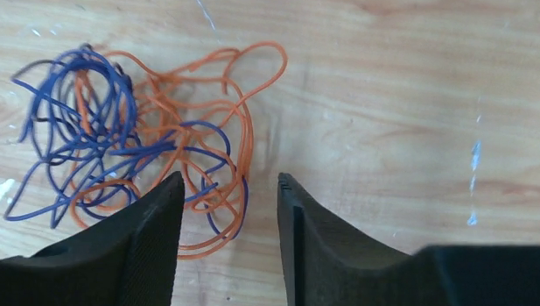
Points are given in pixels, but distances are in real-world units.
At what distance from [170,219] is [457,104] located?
6.24 inches

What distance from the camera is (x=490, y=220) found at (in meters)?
0.20

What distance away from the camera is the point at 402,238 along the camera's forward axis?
0.642 feet

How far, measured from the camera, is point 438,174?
0.647 ft

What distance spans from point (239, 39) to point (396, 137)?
0.324ft

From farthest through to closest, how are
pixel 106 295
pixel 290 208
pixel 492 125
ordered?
1. pixel 492 125
2. pixel 290 208
3. pixel 106 295

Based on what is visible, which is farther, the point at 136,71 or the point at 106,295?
the point at 136,71

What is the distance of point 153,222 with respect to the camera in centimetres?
9.6

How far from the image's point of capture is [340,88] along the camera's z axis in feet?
0.66

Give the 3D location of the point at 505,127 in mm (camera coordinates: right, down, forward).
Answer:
(120, -13, 198)

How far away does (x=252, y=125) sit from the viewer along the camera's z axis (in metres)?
0.20

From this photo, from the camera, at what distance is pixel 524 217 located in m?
0.20

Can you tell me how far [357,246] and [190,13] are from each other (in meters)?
0.17

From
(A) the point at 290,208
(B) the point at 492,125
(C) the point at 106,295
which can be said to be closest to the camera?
(C) the point at 106,295

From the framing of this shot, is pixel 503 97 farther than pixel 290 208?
Yes

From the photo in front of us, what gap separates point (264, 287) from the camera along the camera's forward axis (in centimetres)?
19.6

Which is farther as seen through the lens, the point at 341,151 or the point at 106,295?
the point at 341,151

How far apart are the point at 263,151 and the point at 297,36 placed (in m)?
0.07

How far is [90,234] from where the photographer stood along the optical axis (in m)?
0.09

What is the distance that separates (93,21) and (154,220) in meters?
0.16

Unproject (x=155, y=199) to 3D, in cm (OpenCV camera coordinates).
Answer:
(-3.4, 1.4, 11.1)

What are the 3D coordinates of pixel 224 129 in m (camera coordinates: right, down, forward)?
(-0.025, -0.013, 0.201)

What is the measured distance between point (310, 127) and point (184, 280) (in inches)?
4.07
